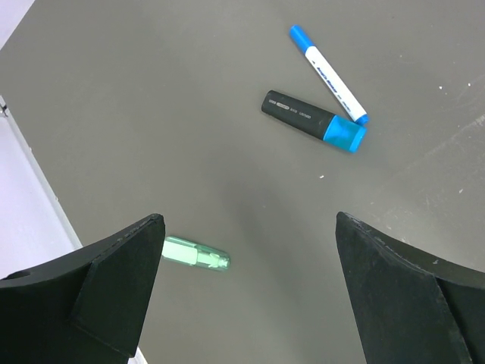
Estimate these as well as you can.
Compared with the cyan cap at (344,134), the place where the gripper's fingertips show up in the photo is lower.
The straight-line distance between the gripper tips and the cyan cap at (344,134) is 16.6 centimetres.
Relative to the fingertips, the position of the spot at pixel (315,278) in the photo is lower.
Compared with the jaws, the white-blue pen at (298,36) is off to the right.
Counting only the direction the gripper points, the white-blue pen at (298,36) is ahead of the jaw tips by 22.3 centimetres.
